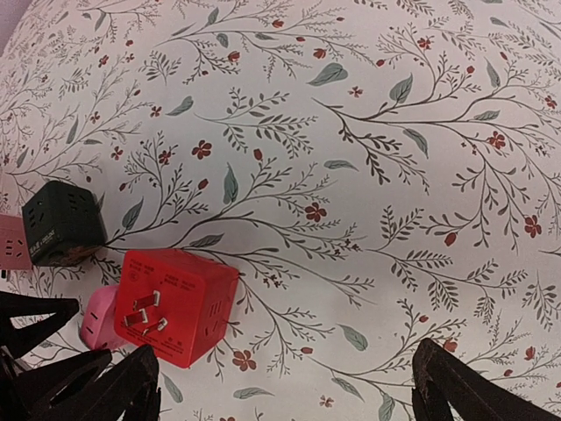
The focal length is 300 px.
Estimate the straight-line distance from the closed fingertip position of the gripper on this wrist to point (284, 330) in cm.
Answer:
11.5

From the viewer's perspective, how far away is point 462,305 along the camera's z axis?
0.183 meters

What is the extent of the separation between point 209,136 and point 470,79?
230 millimetres

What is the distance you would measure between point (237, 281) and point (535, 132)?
0.920ft

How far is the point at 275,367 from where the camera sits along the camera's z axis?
19.9 cm

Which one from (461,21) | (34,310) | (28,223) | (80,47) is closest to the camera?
(34,310)

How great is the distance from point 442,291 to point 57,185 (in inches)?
12.27

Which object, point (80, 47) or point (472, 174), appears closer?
point (472, 174)

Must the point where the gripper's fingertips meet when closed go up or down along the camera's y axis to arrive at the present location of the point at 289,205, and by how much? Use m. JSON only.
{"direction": "up", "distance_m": 0.055}

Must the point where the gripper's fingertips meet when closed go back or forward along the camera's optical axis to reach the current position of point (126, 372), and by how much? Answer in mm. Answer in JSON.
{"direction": "back", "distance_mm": 21}

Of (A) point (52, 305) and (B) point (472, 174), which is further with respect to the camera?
(B) point (472, 174)

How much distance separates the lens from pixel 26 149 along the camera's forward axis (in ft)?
0.937

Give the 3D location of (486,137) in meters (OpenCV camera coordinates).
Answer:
(0.166, -0.058, 0.198)

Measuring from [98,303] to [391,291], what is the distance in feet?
0.648

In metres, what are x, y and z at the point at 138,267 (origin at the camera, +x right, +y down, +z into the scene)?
(-0.085, 0.035, 0.163)

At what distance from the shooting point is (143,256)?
163mm

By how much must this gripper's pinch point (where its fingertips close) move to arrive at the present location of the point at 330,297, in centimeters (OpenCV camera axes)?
(3.3, 0.9, 10.8)

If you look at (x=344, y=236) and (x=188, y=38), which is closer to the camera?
(x=344, y=236)

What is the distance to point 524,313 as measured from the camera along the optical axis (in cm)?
17.1

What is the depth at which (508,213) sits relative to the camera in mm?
186

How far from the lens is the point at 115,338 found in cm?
17.3

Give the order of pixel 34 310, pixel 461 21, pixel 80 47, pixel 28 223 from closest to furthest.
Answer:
pixel 34 310, pixel 28 223, pixel 461 21, pixel 80 47

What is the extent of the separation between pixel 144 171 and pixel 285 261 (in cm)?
14.5

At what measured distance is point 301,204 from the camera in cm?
21.5

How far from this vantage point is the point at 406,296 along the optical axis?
0.631 feet

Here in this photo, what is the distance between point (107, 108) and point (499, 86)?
381mm

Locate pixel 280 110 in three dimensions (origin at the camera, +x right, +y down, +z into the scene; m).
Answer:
(-0.001, -0.078, 0.229)
